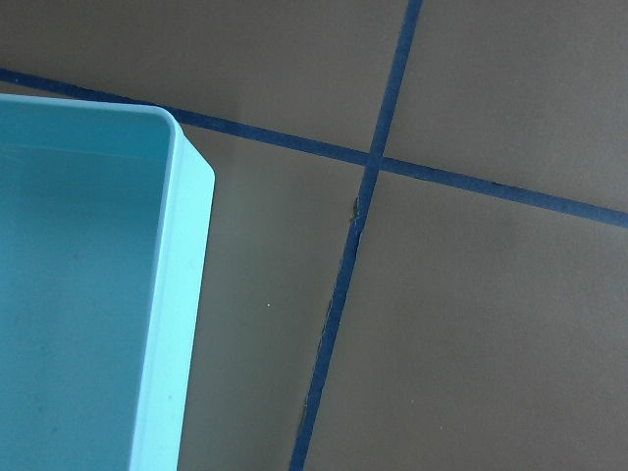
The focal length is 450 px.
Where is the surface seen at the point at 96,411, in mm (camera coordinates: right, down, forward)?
(-162, 132, 336)

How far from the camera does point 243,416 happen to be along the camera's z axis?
33.1 cm

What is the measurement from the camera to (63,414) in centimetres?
33.8

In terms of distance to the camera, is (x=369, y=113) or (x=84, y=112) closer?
(x=84, y=112)

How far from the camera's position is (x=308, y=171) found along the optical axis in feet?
1.108

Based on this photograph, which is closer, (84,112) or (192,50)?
(84,112)

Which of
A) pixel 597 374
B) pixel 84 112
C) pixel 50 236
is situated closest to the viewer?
pixel 84 112

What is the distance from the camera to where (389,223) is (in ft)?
1.088

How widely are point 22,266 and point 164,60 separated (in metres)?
0.192

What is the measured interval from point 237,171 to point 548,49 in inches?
9.62

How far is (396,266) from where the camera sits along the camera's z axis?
330mm

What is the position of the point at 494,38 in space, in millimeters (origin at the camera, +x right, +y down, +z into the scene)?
(131, -144, 333)

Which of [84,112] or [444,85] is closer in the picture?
[84,112]

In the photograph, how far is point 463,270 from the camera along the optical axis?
0.326 m

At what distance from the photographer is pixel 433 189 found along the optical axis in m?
0.331

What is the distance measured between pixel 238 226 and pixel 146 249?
7.1 cm

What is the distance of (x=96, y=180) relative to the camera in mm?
346

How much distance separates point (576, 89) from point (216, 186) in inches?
10.73

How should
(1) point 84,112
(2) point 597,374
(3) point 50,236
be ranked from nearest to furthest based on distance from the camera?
(1) point 84,112
(2) point 597,374
(3) point 50,236

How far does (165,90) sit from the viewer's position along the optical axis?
34.9 centimetres

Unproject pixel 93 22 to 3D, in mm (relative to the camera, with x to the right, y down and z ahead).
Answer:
(-174, -167, 356)

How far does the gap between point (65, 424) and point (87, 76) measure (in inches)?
10.48

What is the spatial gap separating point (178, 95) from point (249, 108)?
0.187 ft
